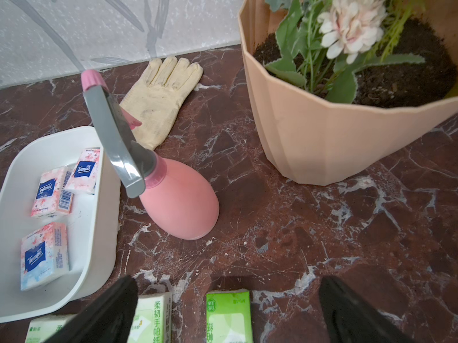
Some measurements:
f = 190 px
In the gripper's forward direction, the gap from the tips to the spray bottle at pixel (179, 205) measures 10.1 centimeters.
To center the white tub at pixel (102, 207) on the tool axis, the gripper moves 17.9 centimeters left and 7.5 centimeters down.
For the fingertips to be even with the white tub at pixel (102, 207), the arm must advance 15.8 centimeters.
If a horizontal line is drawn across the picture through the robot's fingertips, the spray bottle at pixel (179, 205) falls above it.
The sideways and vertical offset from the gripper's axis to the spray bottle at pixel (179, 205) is 5.2 centimeters left and 2.9 centimeters down.
